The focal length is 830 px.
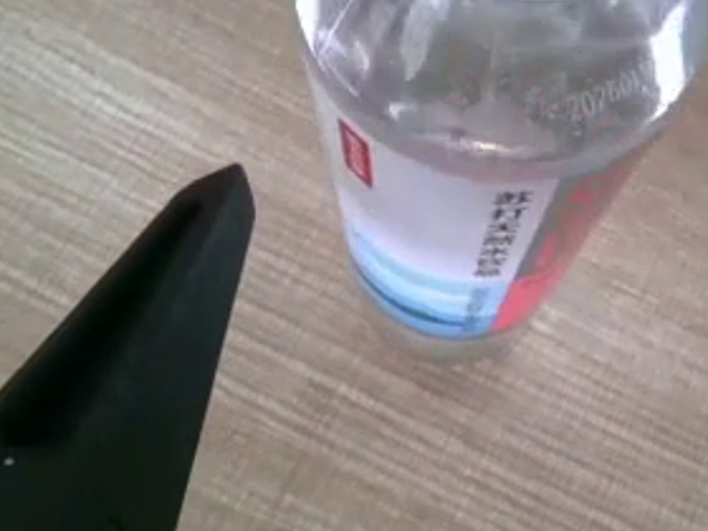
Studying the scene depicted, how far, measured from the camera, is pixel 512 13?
0.262 ft

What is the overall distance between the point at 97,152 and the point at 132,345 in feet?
0.623

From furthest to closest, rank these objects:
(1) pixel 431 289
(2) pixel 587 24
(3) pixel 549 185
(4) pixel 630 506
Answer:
(4) pixel 630 506
(1) pixel 431 289
(3) pixel 549 185
(2) pixel 587 24

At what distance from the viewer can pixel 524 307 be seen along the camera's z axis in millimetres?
177

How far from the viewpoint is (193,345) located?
4.02 inches

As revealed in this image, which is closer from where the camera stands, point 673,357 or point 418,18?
point 418,18

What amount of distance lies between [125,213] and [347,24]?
0.183 metres

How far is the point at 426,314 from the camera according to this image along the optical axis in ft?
0.582

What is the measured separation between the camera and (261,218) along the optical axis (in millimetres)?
258

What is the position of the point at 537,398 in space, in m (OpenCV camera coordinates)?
(0.054, 0.039, 0.239)

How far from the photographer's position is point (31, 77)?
275mm

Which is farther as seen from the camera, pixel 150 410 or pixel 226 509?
pixel 226 509

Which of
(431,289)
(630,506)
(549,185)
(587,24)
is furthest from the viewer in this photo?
(630,506)

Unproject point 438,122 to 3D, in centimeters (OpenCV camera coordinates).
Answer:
(1.0, -1.6, 9.4)

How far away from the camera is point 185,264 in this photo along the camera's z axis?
0.102 meters

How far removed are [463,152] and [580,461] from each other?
162 mm

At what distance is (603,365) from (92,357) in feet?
0.595

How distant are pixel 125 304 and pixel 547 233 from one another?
0.061 m

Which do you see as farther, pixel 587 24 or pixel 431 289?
pixel 431 289

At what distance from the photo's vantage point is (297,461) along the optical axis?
0.783 ft

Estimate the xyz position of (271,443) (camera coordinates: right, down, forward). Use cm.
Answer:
(-2.2, 5.0, 24.1)

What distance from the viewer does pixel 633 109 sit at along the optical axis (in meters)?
0.093
